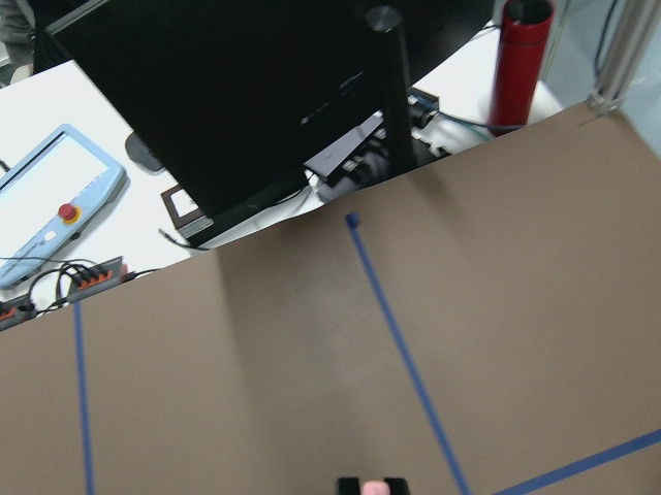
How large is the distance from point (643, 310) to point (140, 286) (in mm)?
623

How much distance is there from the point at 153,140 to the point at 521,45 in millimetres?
486

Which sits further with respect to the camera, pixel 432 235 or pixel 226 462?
pixel 432 235

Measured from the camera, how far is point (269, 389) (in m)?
0.564

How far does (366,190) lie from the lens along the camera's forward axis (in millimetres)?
660

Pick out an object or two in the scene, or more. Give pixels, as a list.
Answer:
- chopstick (372, 490)

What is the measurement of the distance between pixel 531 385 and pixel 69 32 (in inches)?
21.28

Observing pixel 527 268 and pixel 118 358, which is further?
pixel 118 358

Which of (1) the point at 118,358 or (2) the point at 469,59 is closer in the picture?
(1) the point at 118,358

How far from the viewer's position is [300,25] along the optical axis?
48.4cm

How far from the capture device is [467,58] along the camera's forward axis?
0.841 meters

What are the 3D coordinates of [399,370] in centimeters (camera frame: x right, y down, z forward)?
(7.7, 14.3, 54.5)

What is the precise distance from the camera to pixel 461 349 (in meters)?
0.542

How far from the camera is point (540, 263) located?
56.8 centimetres

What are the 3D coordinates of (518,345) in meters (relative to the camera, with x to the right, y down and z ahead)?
(0.208, 0.112, 0.531)

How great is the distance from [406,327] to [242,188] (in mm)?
269

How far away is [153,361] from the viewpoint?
1.999ft

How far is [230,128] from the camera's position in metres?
0.525
